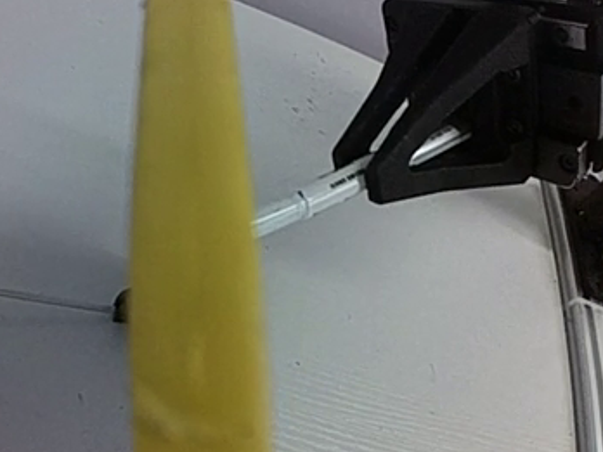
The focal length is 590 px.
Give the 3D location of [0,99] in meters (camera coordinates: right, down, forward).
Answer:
(-0.238, -0.102, 0.420)

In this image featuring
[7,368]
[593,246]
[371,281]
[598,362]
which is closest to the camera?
[7,368]

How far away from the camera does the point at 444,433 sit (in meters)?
0.392

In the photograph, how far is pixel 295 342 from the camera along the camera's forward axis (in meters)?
0.394

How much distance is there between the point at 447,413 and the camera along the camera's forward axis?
404 mm

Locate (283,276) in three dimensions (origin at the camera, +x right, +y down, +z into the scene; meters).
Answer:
(-0.013, 0.036, 0.424)

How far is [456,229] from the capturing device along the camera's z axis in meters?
0.534

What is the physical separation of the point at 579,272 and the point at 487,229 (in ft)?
0.362

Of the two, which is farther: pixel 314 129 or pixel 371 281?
pixel 314 129

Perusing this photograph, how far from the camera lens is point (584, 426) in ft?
1.458

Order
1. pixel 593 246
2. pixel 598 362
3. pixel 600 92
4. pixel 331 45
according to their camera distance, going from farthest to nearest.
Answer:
pixel 331 45, pixel 593 246, pixel 598 362, pixel 600 92

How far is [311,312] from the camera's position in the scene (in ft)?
1.355

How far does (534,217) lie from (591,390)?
8.05 inches

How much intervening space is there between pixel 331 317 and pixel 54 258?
19.6 centimetres

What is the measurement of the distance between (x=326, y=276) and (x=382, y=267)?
2.10 inches

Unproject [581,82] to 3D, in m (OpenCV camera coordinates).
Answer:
(0.105, -0.052, 0.200)

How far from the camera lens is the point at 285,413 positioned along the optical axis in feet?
1.173

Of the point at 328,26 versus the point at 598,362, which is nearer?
the point at 598,362

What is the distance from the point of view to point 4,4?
19.53 inches

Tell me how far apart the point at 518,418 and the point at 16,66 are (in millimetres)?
503

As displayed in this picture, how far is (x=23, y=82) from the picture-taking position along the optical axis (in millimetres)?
441

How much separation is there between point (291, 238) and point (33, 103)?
0.766 feet

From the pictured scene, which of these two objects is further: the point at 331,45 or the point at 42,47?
the point at 331,45
